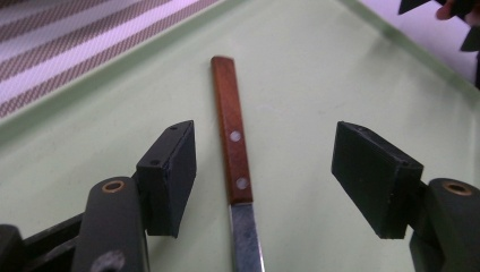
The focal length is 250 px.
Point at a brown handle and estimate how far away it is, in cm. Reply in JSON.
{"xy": [240, 195], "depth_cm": 13.1}
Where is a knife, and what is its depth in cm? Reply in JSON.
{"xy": [249, 258], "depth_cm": 12.1}
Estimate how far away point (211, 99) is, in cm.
16.1
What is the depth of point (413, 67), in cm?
26.7
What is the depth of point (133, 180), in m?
0.068
